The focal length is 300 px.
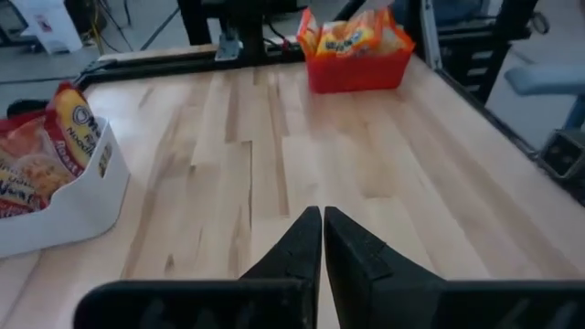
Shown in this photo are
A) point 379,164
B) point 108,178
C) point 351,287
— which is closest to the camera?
point 351,287

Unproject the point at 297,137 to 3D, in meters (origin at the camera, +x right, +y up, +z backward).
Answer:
(0.004, 0.045, -0.448)

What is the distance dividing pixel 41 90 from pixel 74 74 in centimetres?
35.3

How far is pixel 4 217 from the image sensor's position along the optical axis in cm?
30.0

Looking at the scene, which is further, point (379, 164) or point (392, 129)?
point (392, 129)

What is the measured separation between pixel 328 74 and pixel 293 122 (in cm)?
11.9

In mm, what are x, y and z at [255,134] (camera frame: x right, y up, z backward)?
(-61, 51, -462)

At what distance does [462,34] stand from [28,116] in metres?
0.79

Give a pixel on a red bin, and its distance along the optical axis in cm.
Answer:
(356,46), 48.6 cm

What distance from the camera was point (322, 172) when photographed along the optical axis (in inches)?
15.31

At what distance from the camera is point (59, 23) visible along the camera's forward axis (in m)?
3.20

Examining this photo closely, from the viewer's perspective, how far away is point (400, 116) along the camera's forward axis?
18.65 inches

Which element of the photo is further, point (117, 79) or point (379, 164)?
point (117, 79)

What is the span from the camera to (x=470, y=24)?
724mm

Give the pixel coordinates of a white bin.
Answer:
(90, 203)

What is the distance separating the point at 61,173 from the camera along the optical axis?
0.944 ft

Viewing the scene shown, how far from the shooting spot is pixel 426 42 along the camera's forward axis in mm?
609

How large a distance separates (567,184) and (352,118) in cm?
28.1

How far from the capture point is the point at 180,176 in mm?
399
